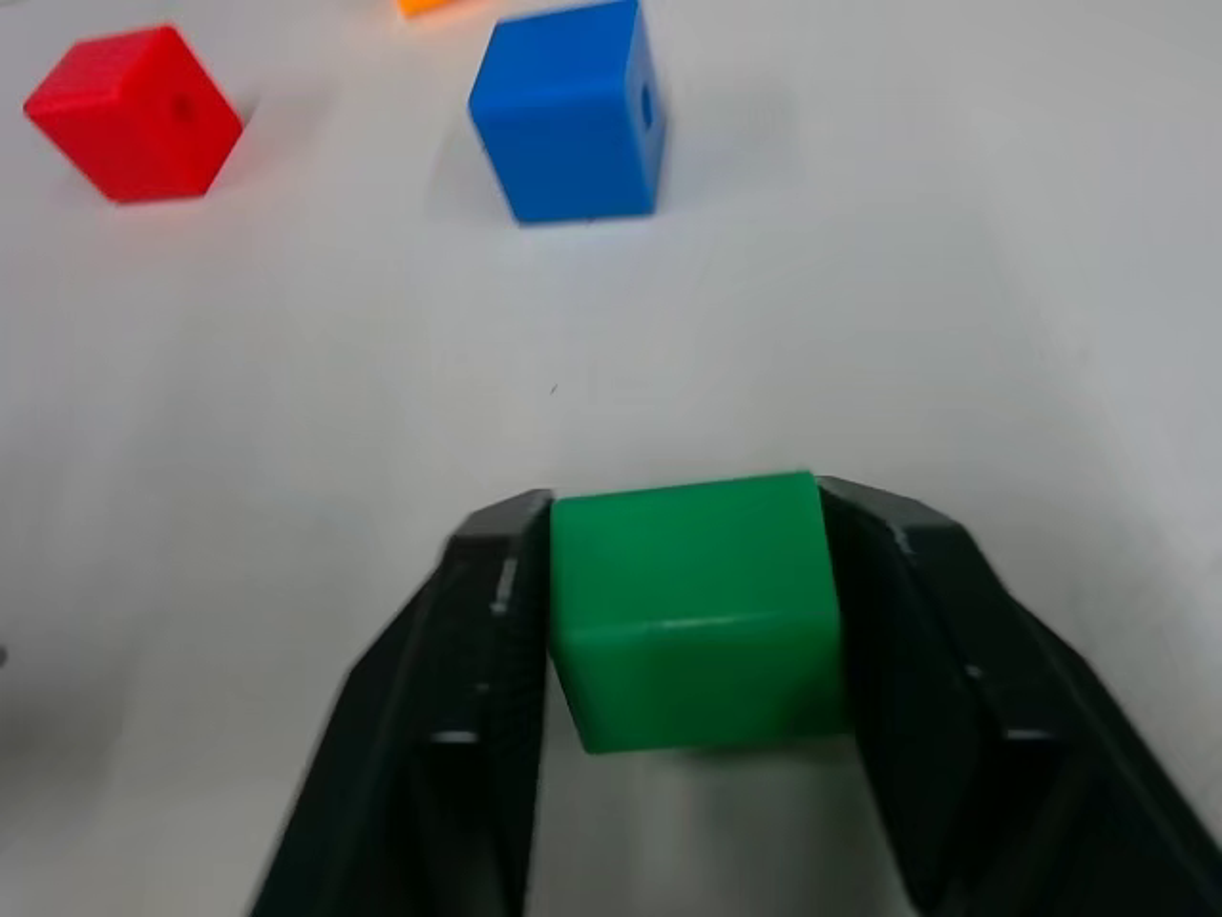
Input: If you reflected this image in a mirror held along its bottom edge, would the reflection show the blue block located at 566,106 to the left or right of the red block located at 128,104?
Output: right
Input: In a depth map where nearer surfaces are rendered brighter, which of the green block located at 694,593 or the red block located at 128,104 would appear darker?
Output: the red block
Input: Suppose the arm on whichever side of the frame is closer handles the red block located at 128,104. Is that the left-side arm?
Output: yes
Input: If the camera focused exactly on the green block located at 694,593, would the blue block located at 566,106 be blurred because it lies behind the focus or in front of the focus?
Output: behind the focus
